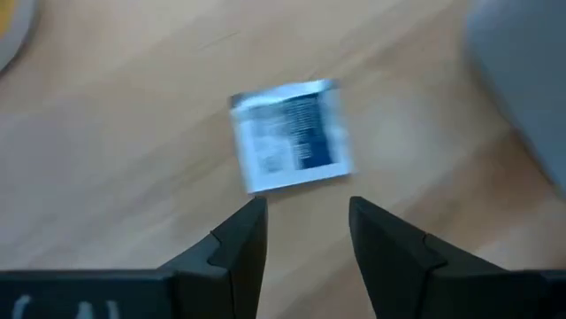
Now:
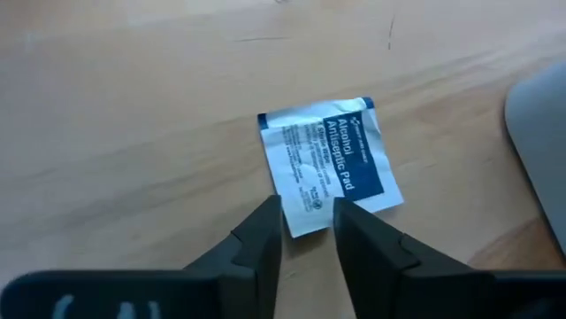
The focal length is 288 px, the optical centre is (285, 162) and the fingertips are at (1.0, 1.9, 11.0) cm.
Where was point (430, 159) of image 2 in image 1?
[387, 99]
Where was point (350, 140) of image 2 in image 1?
[310, 117]
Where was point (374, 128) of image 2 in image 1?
[330, 106]
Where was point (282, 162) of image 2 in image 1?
[247, 135]
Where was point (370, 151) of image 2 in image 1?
[327, 127]
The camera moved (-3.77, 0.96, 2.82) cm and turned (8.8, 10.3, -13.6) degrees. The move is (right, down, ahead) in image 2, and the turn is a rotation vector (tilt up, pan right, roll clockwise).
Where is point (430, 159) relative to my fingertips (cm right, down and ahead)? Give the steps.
Match in image 1: (387, 99)
Lens distortion: small
Without the rotation = (387, 99) rotated by (-8.8, -10.3, 13.6) degrees = (337, 164)
Parallax in x = 337 − 430 = -93 px
Pixels from centre = 337 − 285 = 52 px
Depth = (focal length × move right − pixels from centre × move ahead) ÷ parallax = (288 × (-3.77) − 52 × 2.82) ÷ (-93) = (-1085.76 − 146.64) ÷ (-93) = -1232.4 ÷ (-93) = 13.3 cm
Right of the camera = (x − centre x) × depth ÷ focal length = (430 − 285) × 13.3 ÷ 288 = 6.7 cm
Down from the camera = (y − centre y) × depth ÷ focal length = (159 − 162) × 13.3 ÷ 288 = -0.1 cm
Offset = (right, down, depth) − fingertips = (6.7, -0.1, 13.3) − (1.0, 1.9, 11.0) = (5.7, -2.0, 2.3) cm
Would the fingertips close on that exact spot? no
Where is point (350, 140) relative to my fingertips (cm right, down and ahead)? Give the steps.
Match in image 1: (310, 117)
Lens distortion: small
Without the rotation = (310, 117) rotated by (-8.8, -10.3, 13.6) degrees = (263, 162)
Parallax in x = 263 − 350 = -87 px
Pixels from centre = 263 − 285 = -22 px
Depth = (focal length × move right − pixels from centre × move ahead) ÷ parallax = (288 × (-3.77) − (-22) × 2.82) ÷ (-87) = (-1085.76 − (-62.04)) ÷ (-87) = -1023.72 ÷ (-87) = 11.8 cm
Right of the camera = (x − centre x) × depth ÷ focal length = (350 − 285) × 11.8 ÷ 288 = 2.7 cm
Down from the camera = (y − centre y) × depth ÷ focal length = (140 − 162) × 11.8 ÷ 288 = -0.9 cm
Offset = (right, down, depth) − fingertips = (2.7, -0.9, 11.8) − (1.0, 1.9, 11.0) = (1.7, -2.8, 0.8) cm
Would the fingertips close on that exact spot? no
